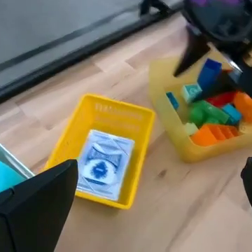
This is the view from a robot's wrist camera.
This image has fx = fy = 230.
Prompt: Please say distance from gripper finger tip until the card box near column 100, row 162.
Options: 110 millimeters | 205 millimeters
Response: 205 millimeters

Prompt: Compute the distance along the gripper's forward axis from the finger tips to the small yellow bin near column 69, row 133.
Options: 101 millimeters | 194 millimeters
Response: 194 millimeters

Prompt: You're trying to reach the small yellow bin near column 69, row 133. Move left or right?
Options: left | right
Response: left

